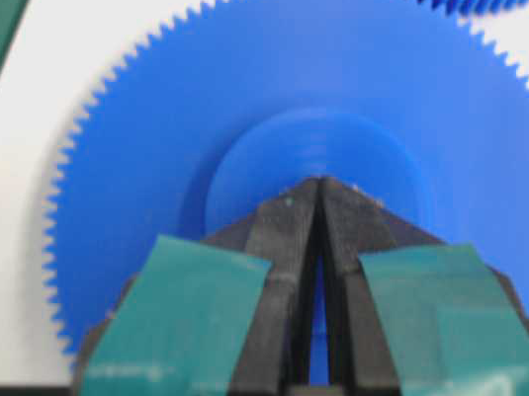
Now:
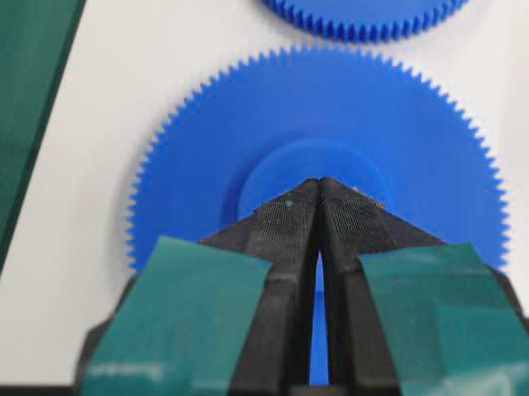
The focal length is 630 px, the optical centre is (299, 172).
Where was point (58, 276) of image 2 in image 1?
out of view
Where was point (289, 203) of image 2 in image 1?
on the gripper
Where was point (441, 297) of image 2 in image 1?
on the gripper
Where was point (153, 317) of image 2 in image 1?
on the gripper
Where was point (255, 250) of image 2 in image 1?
on the gripper
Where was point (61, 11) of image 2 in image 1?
out of view
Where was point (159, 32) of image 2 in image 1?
out of view
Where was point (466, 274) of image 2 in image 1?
on the gripper
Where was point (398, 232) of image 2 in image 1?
on the gripper
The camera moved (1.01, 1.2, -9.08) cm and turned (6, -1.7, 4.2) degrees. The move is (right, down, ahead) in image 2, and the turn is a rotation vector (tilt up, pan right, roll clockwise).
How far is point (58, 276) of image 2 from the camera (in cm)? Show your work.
Same point in image 1: out of view, so can't triangulate
Depth by eye ≈ 25.8 cm
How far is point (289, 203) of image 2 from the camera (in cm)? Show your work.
Same point in image 1: it moves with the camera, so can't triangulate
Depth by eye ≈ 12.5 cm
